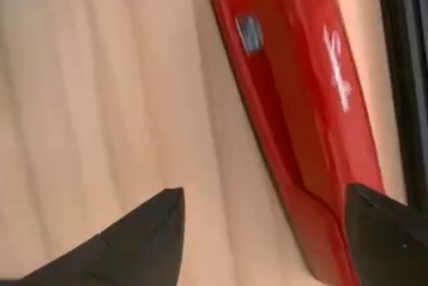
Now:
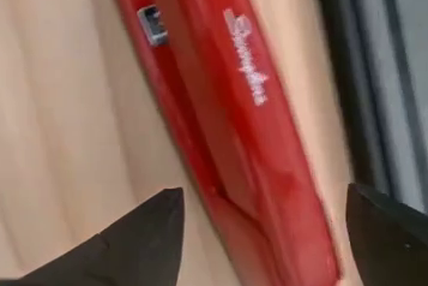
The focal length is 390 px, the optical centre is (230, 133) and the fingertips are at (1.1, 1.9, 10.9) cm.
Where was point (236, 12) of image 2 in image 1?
[331, 33]
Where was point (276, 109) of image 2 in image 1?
[357, 115]
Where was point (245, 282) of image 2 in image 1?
[308, 261]
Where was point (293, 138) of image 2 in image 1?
[368, 140]
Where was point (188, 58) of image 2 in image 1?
[290, 71]
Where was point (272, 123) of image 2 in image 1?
[353, 127]
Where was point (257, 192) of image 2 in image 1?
[334, 184]
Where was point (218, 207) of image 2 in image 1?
[294, 196]
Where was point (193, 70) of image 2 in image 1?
[289, 79]
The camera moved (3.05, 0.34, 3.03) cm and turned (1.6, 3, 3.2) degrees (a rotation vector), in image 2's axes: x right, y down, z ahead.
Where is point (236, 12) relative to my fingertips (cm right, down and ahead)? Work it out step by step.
Same point in image 1: (331, 33)
Lens distortion: small
With the camera's turn undone = (331, 33) rotated by (-1.6, -3, -3.2) degrees = (304, 41)
Shift in x = 304 - 236 = 68 px
Pixels from centre = 304 - 230 = 74 px
Depth = (focal length * move right - pixels from centre * move ahead) / shift = (390 * 3.05 - 74 * 3.03) / 68 = (1189.5 - 224.22) / 68 = 965.28 / 68 = 14.2 cm
Right of the camera = (x - centre x) * depth / focal length = (236 - 230) * 14.2 / 390 = 0.2 cm
Down from the camera = (y - centre y) * depth / focal length = (12 - 133) * 14.2 / 390 = -4.4 cm
From the fingertips = (right, down, depth) - fingertips = (0.2, -4.4, 14.2) - (1.1, 1.9, 10.9) = (-0.9, -6.3, 3.3) cm
Between the fingers? no
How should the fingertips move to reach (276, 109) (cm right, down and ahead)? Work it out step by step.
Same point in image 1: (357, 115)
Lens distortion: small
With the camera's turn undone = (357, 115) rotated by (-1.6, -3, -3.2) degrees = (334, 120)
Shift in x = 334 - 276 = 58 px
Pixels from centre = 334 - 230 = 104 px
Depth = (focal length * move right - pixels from centre * move ahead) / shift = (390 * 3.05 - 104 * 3.03) / 58 = (1189.5 - 315.12) / 58 = 874.38 / 58 = 15.1 cm
Right of the camera = (x - centre x) * depth / focal length = (276 - 230) * 15.1 / 390 = 1.8 cm
Down from the camera = (y - centre y) * depth / focal length = (109 - 133) * 15.1 / 390 = -0.9 cm
From the fingertips = (right, down, depth) - fingertips = (1.8, -0.9, 15.1) - (1.1, 1.9, 10.9) = (0.7, -2.8, 4.2) cm
Between the fingers? no
